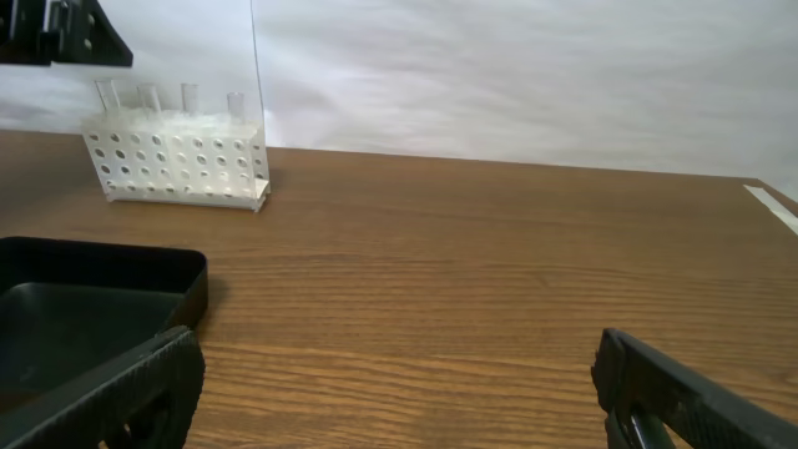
Q1. wondering how long the white perforated rack seen at x=172, y=156 is
A1. 18.5cm

Q2. How wide must the gripper open to fit around the white perforated rack seen at x=172, y=156?
A2. 10.1cm

